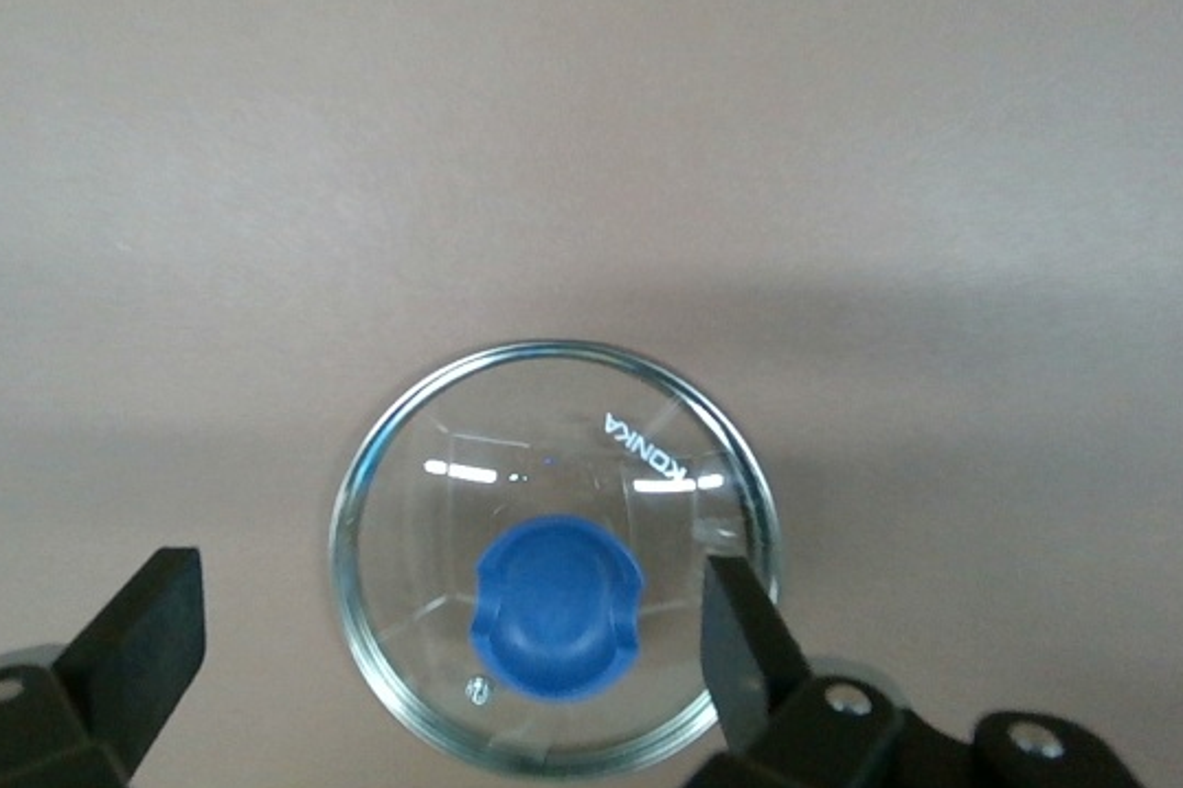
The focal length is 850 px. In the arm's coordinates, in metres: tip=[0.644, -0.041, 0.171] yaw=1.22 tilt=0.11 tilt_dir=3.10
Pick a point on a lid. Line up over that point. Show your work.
Lid: pixel (508, 600)
Where the gripper would land: (496, 445)
Gap right in the image ~ 0.006 m
Gap up in the image ~ -0.043 m
Image right, in the arm's axes = (cos(yaw), sin(yaw)) = (cos(1.22), sin(1.22)) = (0.344, 0.939)
Image up, in the arm's axes = (-sin(yaw), cos(yaw)) = (-0.939, 0.344)
Move = gap right * image right + gap up * image up = 0.006 * (0.344, 0.939) + (-0.043) * (-0.939, 0.344) = (0.042, -0.009) m
New position = tip + move = (0.644, -0.041) + (0.042, -0.009) = (0.686, -0.050) m
Distance to move = sqrt(0.042**2 + (-0.009)**2) = 0.043 m
Lined up before moving (within 0.02 m)? 0.043 >= 0.02, so no
